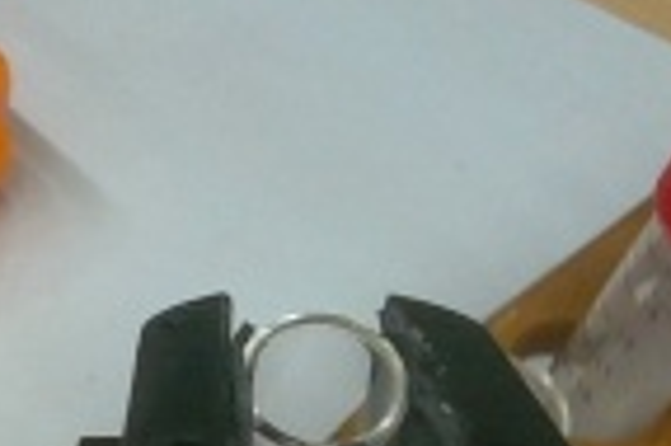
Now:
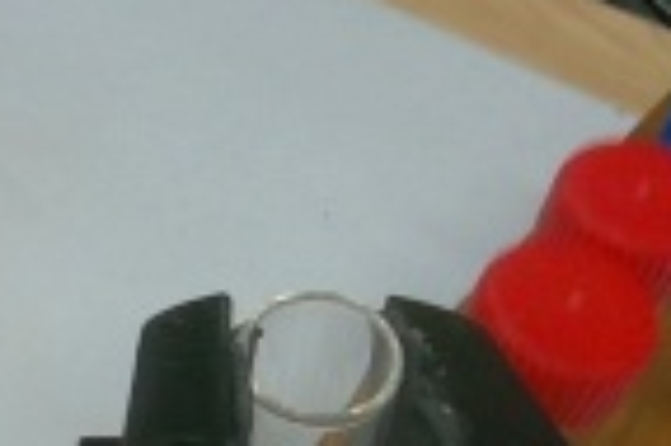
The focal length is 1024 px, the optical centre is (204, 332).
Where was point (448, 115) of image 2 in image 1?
[591, 83]
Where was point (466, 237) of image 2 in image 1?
[601, 197]
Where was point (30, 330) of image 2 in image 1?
[156, 246]
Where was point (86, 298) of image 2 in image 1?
[214, 221]
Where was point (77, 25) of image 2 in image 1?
out of view
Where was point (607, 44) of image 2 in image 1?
out of view
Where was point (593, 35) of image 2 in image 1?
out of view
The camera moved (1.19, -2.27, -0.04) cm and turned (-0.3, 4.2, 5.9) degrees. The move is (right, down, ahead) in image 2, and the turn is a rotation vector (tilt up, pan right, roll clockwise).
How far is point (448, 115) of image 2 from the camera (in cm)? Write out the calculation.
Match in image 1: (591, 83)
Lens distortion: small
With the camera's turn undone = (591, 83) rotated by (0.3, -4.2, -5.9) degrees = (481, 49)
Shift in y = 49 - 115 = -66 px
Pixels from centre = 49 - 332 = -283 px
Depth = (focal length * move down - pixels from centre * move ahead) / shift = (1024 * (-2.27) - (-283) * (-0.04)) / (-66) = (-2324.48 - 11.32) / (-66) = -2335.8 / (-66) = 35.4 cm
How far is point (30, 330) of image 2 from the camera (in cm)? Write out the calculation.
Match in image 1: (156, 246)
Lens distortion: small
With the camera's turn undone = (156, 246) rotated by (0.3, -4.2, -5.9) degrees = (72, 249)
Shift in y = 249 - 330 = -81 px
Pixels from centre = 249 - 332 = -83 px
Depth = (focal length * move down - pixels from centre * move ahead) / shift = (1024 * (-2.27) - (-83) * (-0.04)) / (-81) = (-2324.48 - 3.32) / (-81) = -2327.8 / (-81) = 28.7 cm
